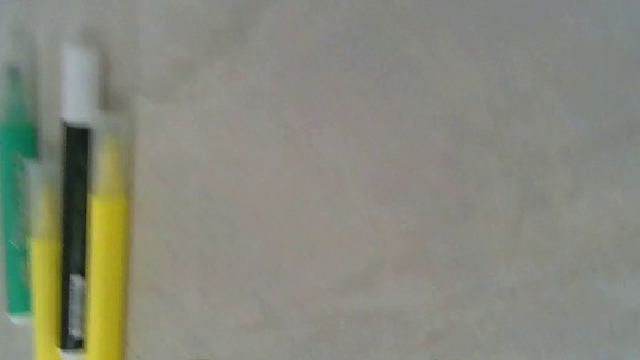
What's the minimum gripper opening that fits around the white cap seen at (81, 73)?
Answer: The real-world width of the white cap seen at (81, 73) is close to 0.6in.
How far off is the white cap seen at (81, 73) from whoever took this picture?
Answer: In camera coordinates, the white cap seen at (81, 73) has a depth of 7.9in.
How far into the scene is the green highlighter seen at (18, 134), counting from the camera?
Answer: As far as I can tell, the green highlighter seen at (18, 134) is 8.4in from the camera.
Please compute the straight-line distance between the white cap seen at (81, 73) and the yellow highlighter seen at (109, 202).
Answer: As the crow flies, the white cap seen at (81, 73) to the yellow highlighter seen at (109, 202) is 2.3in.
